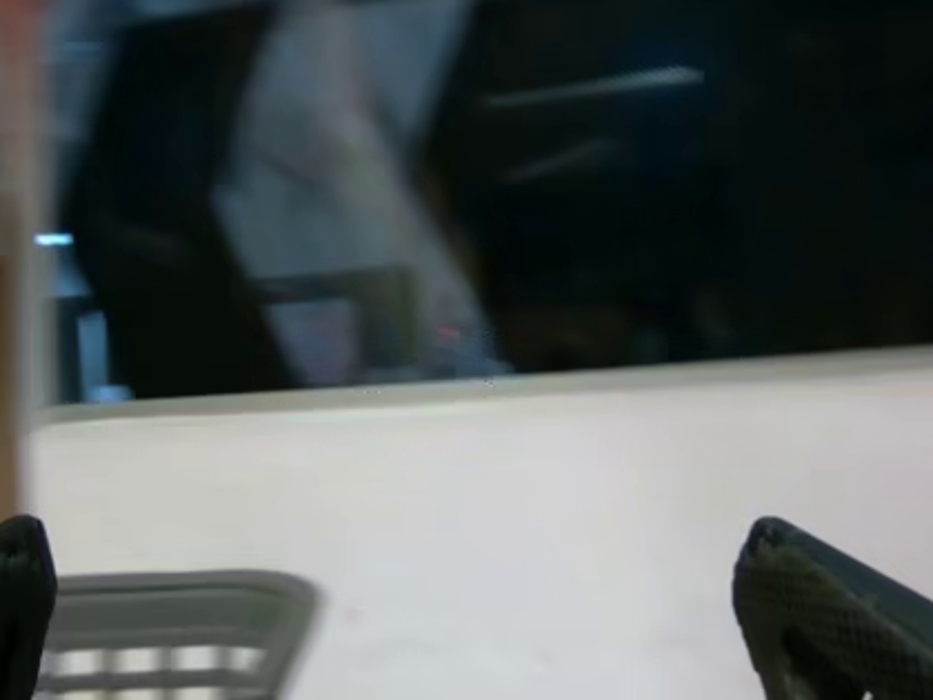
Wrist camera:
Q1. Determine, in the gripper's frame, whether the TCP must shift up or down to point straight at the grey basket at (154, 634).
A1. down

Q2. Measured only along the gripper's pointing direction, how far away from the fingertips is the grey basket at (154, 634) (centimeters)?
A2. approx. 21 centimeters

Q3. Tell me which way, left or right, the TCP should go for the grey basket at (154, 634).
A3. left

